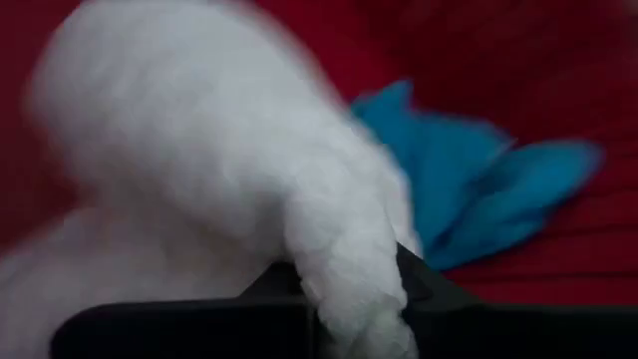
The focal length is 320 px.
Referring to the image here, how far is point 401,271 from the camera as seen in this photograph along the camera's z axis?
0.071m

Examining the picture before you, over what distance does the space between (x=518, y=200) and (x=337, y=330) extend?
218 mm

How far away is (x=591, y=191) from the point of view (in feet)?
0.720

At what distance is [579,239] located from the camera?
7.75 inches

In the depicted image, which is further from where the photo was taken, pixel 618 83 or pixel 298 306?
pixel 618 83

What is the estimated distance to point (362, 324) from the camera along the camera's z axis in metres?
0.062

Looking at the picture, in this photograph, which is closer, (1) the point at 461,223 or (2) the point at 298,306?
(2) the point at 298,306

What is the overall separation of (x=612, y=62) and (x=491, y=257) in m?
0.200

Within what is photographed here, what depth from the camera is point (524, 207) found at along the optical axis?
22.8 centimetres

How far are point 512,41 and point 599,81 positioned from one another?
0.080 meters

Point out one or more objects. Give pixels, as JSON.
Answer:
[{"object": "white cloth", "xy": [199, 150]}]

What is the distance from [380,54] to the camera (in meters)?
0.391

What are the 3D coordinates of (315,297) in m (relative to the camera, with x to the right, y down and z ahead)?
(-0.001, 0.021, 0.060)

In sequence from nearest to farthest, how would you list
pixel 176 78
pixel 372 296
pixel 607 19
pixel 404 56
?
pixel 372 296
pixel 176 78
pixel 607 19
pixel 404 56

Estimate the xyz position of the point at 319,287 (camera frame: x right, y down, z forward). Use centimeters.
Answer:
(0.0, 2.0, 6.2)

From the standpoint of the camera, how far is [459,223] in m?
0.244

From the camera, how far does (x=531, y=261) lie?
20.2 centimetres
